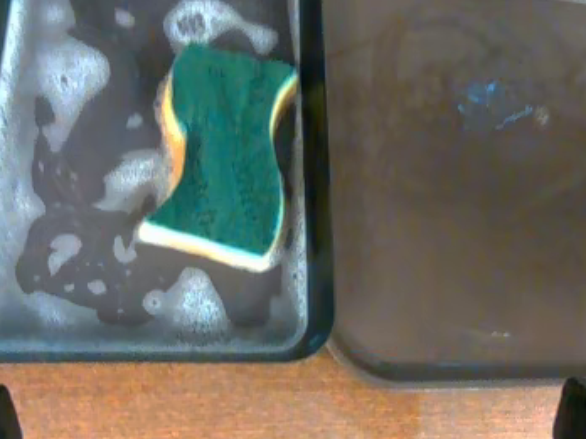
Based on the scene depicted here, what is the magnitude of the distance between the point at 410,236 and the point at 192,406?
15.9cm

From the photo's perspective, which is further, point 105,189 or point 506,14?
point 506,14

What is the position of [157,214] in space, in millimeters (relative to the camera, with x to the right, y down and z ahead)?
(-68, -3, 274)

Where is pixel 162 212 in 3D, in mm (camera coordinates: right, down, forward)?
(-65, -3, 275)

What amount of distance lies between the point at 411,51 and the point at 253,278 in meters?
0.194

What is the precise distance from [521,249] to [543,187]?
0.163 feet

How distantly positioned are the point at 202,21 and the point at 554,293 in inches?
11.03

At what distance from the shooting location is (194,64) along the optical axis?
0.303m

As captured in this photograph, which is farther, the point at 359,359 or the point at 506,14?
the point at 506,14

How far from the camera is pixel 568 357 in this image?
0.332 m

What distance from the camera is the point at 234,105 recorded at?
300mm

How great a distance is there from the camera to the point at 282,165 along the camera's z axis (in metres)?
0.321

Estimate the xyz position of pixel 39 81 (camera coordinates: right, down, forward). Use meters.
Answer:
(-0.144, -0.078, 0.309)

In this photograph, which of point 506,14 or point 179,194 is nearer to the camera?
point 179,194

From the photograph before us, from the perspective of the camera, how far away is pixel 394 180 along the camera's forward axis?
1.122 ft

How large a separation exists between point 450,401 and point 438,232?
0.325 feet

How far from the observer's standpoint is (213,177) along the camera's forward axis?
285 mm

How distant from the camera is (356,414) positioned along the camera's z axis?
297 mm

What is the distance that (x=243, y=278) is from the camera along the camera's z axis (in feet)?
0.992

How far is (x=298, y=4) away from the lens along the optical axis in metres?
0.360

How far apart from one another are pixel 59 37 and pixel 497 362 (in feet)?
1.053
